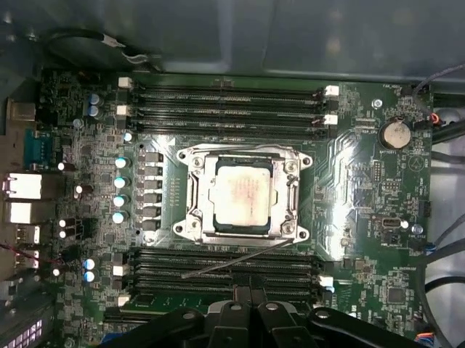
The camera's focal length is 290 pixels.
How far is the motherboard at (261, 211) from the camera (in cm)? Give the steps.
Actual size ≈ 28.7 cm
Endpoints: (57, 209), (429, 213)
Size in pixels = sqrt((429 - 57)^2 + (213 - 209)^2) = 372 px
Depth = focal length * actual size / size in pixels = 290 * 28.7 / 372 = 22.4 cm
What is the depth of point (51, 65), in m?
0.217
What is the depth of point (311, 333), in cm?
10.6
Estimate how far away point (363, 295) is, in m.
0.221
